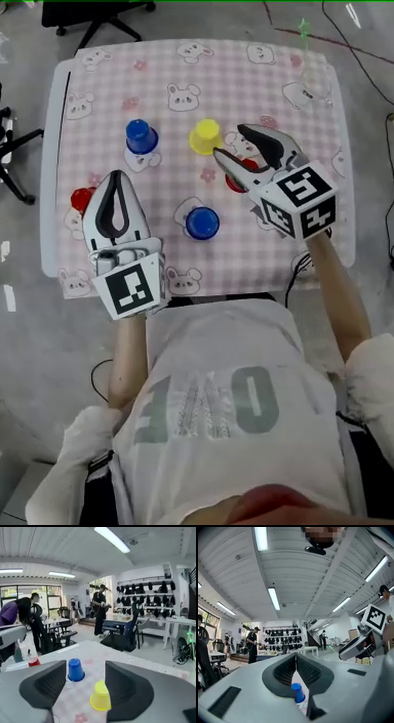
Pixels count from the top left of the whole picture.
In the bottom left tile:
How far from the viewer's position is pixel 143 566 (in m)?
2.633

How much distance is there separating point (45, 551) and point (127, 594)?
308.6 centimetres

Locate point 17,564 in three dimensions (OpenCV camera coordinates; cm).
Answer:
(-276.2, -218.3, 157.0)

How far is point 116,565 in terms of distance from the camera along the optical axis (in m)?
3.133

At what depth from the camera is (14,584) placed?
2476mm

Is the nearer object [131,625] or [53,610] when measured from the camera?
[131,625]

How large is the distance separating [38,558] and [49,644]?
114.97 inches

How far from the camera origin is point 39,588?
11.770 ft

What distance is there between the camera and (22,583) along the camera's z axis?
2.786m

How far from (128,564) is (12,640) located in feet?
13.453

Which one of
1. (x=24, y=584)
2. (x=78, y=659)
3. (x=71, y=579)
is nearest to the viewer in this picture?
(x=78, y=659)

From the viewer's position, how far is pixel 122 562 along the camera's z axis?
278.2 centimetres

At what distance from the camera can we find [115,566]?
3.181 meters

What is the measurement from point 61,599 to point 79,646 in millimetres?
4871

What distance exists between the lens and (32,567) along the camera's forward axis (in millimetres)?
2155

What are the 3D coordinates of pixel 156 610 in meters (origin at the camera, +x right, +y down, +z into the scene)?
(1.844, -0.429, 2.316)

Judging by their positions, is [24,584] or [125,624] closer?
[125,624]
